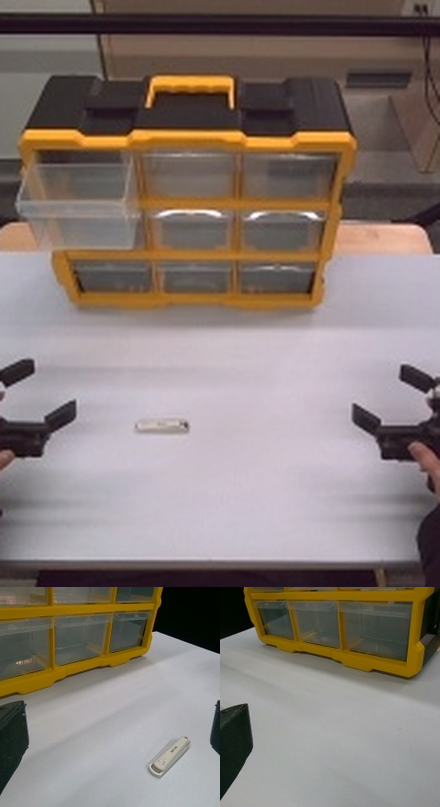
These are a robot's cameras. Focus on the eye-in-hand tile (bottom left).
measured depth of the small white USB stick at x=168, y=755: 22 cm
